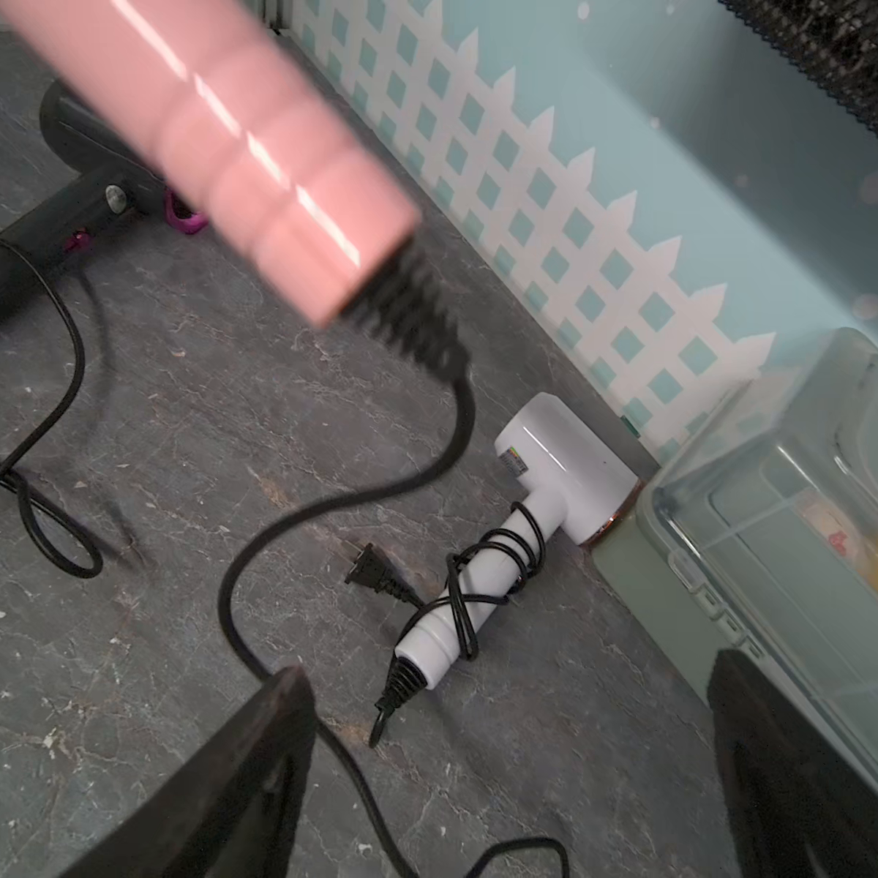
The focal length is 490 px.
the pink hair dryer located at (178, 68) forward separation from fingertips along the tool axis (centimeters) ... 4.1
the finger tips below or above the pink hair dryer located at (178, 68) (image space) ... below
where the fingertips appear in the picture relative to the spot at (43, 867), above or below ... above
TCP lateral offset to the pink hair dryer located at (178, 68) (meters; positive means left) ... +0.058
